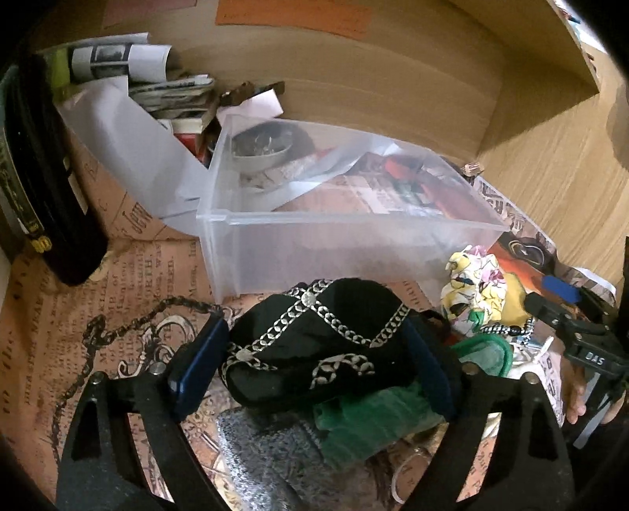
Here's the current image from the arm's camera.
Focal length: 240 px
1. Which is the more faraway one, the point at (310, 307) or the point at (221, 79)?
The point at (221, 79).
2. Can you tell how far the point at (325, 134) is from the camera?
Roughly 23.9 centimetres.
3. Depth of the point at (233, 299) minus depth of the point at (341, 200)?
Roughly -11.2 centimetres.
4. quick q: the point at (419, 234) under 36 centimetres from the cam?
Yes.
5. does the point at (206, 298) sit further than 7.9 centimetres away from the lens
Yes.
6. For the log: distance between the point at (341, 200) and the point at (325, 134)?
Roughly 7.8 centimetres.
